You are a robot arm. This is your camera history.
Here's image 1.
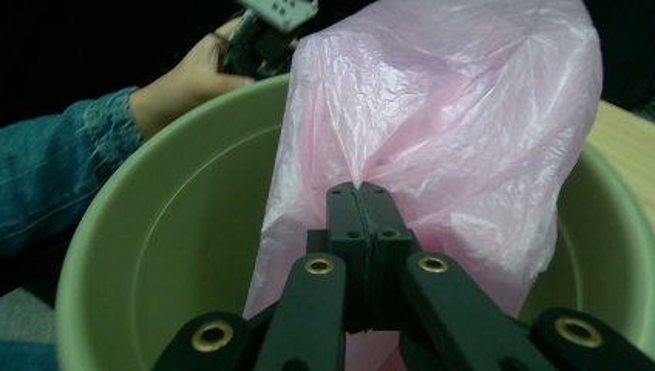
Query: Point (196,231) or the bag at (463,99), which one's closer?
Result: the bag at (463,99)
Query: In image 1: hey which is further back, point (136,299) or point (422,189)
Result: point (136,299)
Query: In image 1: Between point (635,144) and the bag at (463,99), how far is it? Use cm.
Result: 45.8 cm
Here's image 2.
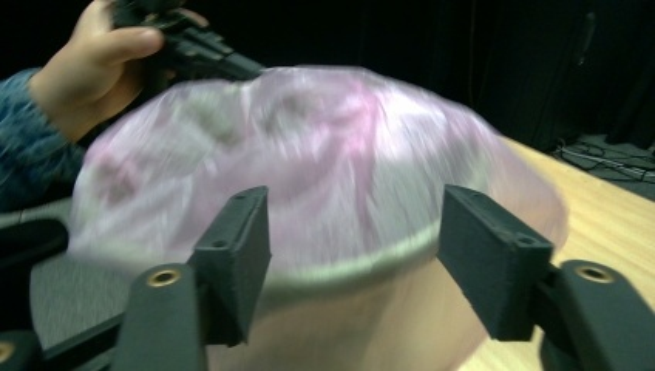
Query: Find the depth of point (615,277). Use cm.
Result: 6.3 cm
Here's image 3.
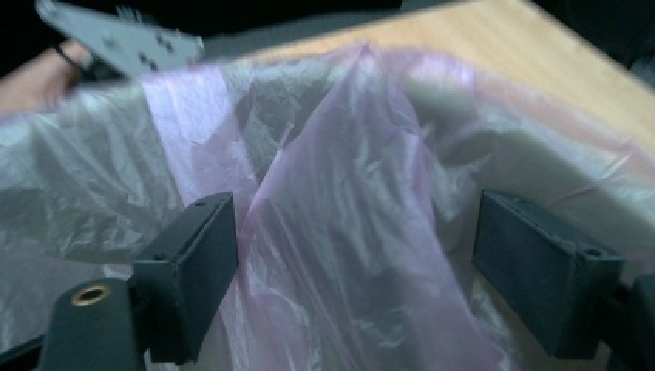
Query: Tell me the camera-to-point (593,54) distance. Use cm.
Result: 41.6 cm
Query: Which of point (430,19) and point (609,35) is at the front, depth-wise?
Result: point (430,19)
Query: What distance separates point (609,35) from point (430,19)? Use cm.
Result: 127.9 cm
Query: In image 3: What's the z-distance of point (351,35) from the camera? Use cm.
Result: 44.3 cm
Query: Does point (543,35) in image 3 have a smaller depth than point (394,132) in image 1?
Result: no
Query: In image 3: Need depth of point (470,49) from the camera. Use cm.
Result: 42.2 cm
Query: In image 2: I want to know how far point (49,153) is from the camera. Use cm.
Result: 31.5 cm
